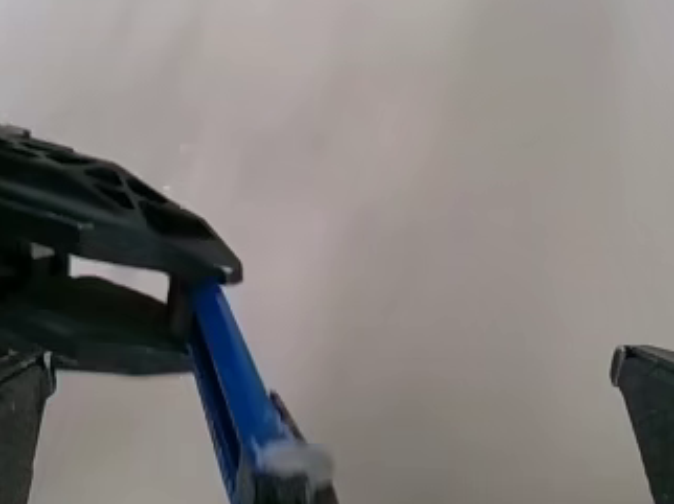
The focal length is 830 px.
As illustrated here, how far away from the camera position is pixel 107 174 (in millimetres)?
168

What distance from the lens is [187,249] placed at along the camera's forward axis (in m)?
0.15

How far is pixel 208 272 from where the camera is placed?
151 mm

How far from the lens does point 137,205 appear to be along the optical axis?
6.25 inches

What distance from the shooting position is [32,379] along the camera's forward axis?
94mm
